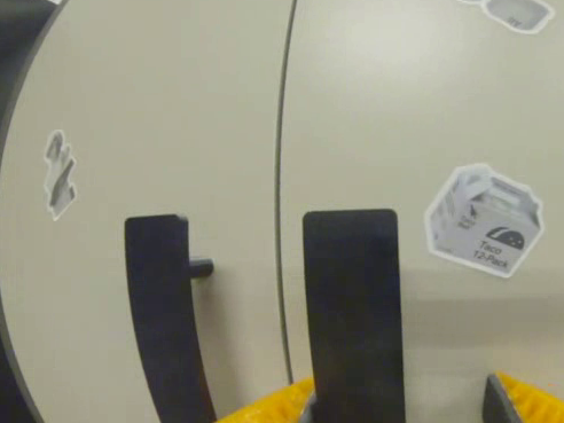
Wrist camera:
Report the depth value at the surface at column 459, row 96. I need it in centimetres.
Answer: About 12.8 cm.
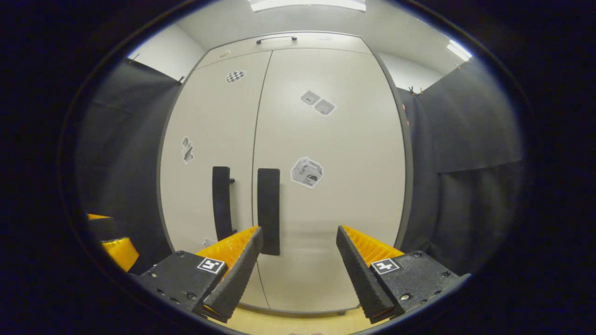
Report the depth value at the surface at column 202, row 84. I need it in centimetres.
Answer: About 24.1 cm.
